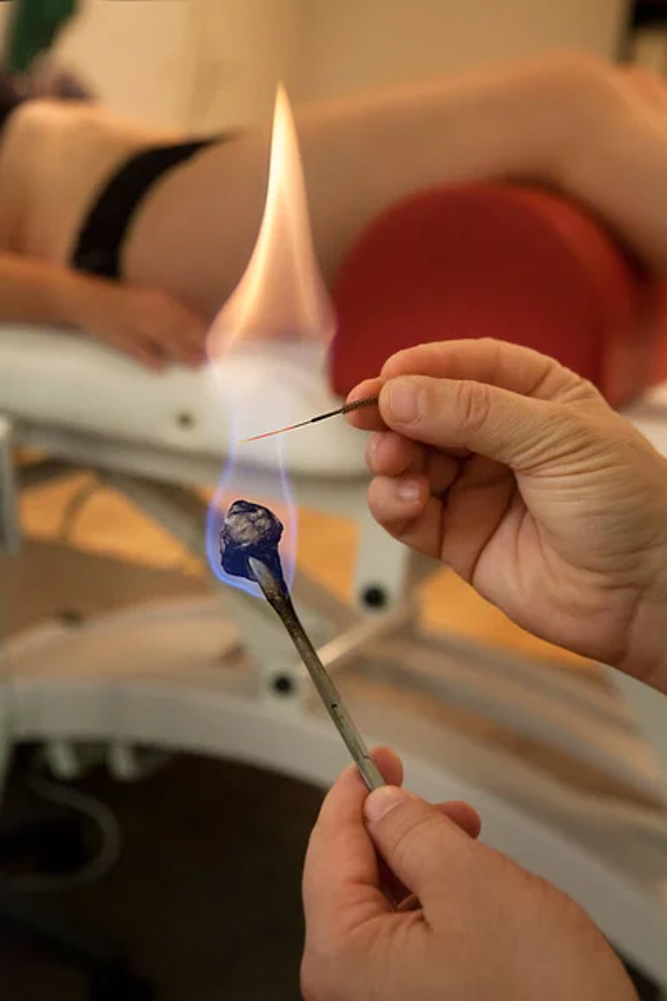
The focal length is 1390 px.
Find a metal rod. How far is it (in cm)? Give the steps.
Position in the image: (317, 673)
Opposite edges: (252, 556), (379, 786)
Apparent size = √((379 - 252)² + (786 - 556)²) = 263 px
Actual size ≈ 9.8 cm
Distance = focal length × actual size / apparent size = 1390 × 9.8 / 263 = 51.8 cm
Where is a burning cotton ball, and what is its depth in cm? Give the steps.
Position in the image: (250, 539)
Opposite edges: (245, 501), (254, 579)
Apparent size = √((254 - 245)² + (579 - 501)²) = 79 px
Actual size ≈ 2.9 cm
Distance = focal length × actual size / apparent size = 1390 × 2.9 / 79 = 51.0 cm
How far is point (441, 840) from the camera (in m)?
0.567
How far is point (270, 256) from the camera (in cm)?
62.4
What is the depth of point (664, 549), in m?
0.683
